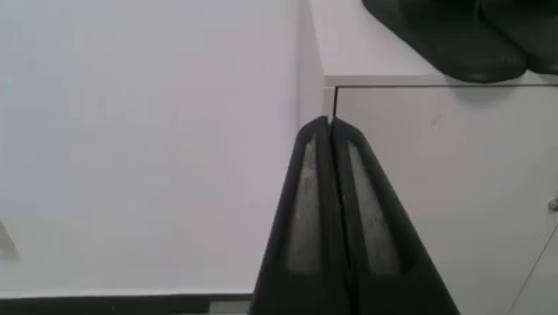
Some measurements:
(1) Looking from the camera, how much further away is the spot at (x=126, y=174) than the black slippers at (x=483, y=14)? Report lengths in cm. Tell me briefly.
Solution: 35.6cm more distance.
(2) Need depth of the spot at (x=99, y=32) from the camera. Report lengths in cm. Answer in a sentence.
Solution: That's 60.3cm.
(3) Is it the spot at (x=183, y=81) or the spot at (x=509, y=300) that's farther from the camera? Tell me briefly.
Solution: Farther: the spot at (x=183, y=81)
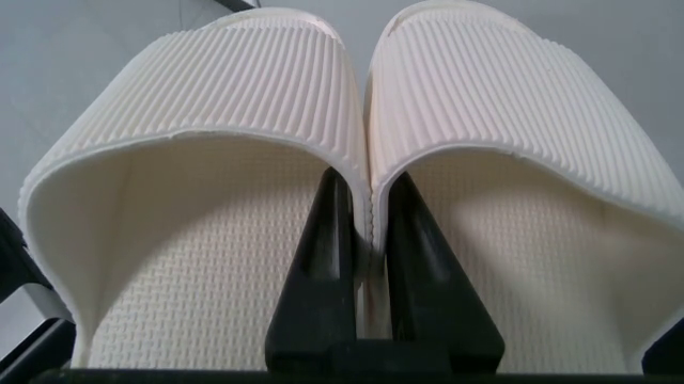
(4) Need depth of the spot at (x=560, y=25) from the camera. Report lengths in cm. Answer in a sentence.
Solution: That's 33.7cm.
